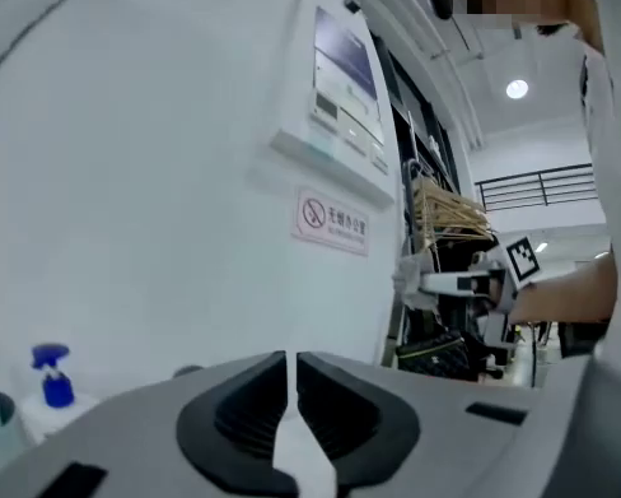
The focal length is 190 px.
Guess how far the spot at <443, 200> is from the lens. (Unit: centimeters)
67 cm
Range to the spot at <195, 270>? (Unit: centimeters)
25 cm
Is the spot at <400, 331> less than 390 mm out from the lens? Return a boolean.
false
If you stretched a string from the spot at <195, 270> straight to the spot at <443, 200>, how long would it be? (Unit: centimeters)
83 cm
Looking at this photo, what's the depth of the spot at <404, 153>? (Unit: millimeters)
1632 mm
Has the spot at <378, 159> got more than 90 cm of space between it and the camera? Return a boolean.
false
